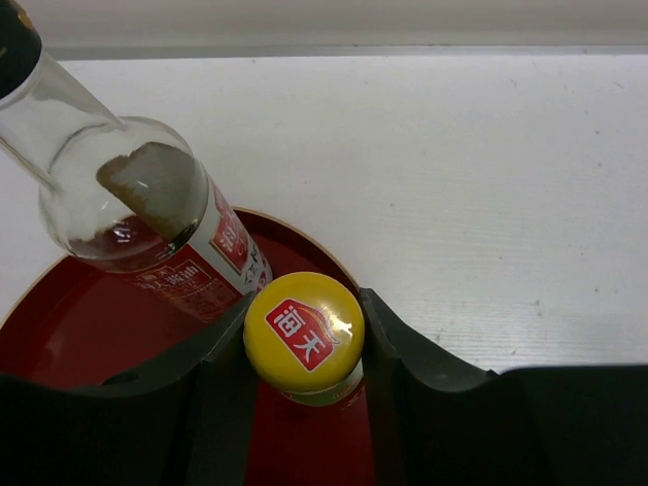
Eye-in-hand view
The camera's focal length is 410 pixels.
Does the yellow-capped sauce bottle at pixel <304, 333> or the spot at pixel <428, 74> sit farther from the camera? The spot at pixel <428, 74>
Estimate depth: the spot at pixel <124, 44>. About 44.0 cm
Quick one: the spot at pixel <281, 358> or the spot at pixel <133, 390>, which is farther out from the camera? The spot at pixel <281, 358>
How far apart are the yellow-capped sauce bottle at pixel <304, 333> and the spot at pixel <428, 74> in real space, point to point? About 34.6 cm
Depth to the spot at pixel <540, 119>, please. About 35.3 cm
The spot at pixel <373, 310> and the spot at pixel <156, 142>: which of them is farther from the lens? The spot at pixel <156, 142>
